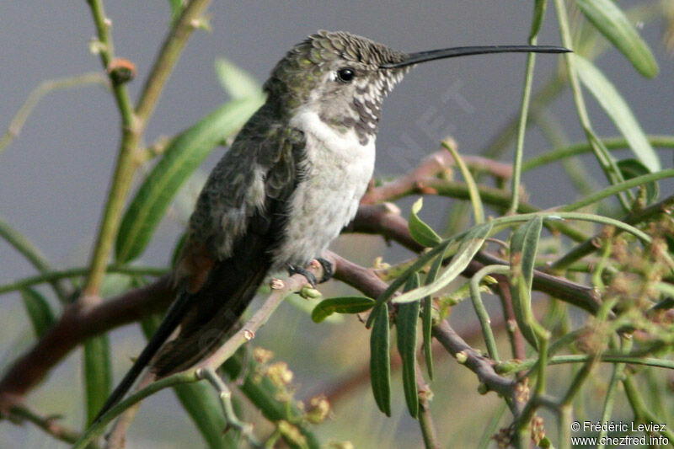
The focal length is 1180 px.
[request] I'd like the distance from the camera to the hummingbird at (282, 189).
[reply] about 18.6 centimetres
